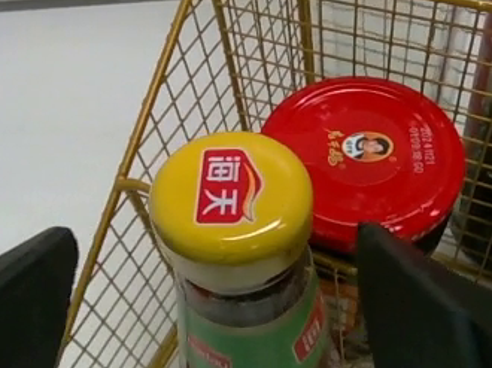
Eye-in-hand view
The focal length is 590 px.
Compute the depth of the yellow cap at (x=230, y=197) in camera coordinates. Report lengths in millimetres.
120mm.

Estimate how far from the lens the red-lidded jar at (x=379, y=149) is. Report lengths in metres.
0.189m.

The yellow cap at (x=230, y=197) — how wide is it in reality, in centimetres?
3.3cm.

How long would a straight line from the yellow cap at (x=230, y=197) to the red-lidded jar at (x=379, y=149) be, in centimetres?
8.4cm.

